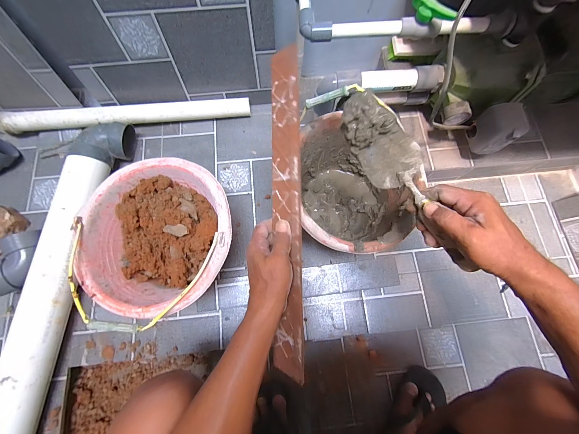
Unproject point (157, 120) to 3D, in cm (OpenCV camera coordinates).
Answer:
(-36.9, -26.9, 69.2)

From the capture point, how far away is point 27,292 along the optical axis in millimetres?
515

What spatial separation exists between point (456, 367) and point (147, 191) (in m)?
0.862

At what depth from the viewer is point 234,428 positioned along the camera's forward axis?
271 mm

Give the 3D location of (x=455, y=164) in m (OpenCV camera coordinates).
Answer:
(0.406, -0.130, 0.607)

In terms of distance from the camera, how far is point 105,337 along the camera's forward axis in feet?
1.905

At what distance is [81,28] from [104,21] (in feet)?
0.188

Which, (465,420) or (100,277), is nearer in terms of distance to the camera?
(465,420)

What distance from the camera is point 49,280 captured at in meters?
0.523

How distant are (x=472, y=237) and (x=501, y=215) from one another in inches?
1.73

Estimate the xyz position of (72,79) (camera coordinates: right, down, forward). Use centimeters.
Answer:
(-55.5, -35.2, 63.4)

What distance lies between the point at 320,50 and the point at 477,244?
0.691 metres

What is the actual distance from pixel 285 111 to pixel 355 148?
11.4 cm

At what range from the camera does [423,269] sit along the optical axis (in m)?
0.634

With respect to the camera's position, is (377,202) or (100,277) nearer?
(100,277)

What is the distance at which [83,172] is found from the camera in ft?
1.917

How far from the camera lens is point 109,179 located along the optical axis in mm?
479

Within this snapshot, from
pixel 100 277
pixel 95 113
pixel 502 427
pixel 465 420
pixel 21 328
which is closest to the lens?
pixel 502 427

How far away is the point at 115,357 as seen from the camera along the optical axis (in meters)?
0.567

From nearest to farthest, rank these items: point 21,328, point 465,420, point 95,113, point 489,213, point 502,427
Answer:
point 489,213 → point 502,427 → point 465,420 → point 21,328 → point 95,113

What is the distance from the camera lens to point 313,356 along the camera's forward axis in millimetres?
640

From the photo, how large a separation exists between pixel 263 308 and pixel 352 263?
1.172ft

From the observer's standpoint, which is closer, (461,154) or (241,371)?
(241,371)
